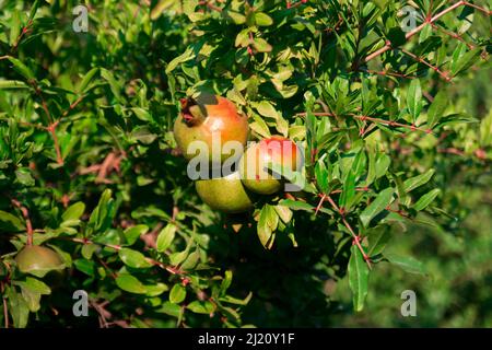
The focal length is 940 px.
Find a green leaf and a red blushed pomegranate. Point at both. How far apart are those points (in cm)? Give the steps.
Green leaf: at (358, 278), depth: about 83.5 cm
Red blushed pomegranate: at (210, 128), depth: about 87.7 cm
Gap across the image: about 19.0 cm
Depth gap = 87.7 - 83.5 = 4.2 cm
Total distance = sqrt(gap across the image^2 + depth gap^2) = sqrt(19.0^2 + 4.2^2) = 19.5 cm
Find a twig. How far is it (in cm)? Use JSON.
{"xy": [371, 119], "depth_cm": 91.5}
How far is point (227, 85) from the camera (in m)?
0.924
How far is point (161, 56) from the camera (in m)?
1.167
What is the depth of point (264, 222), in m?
0.912
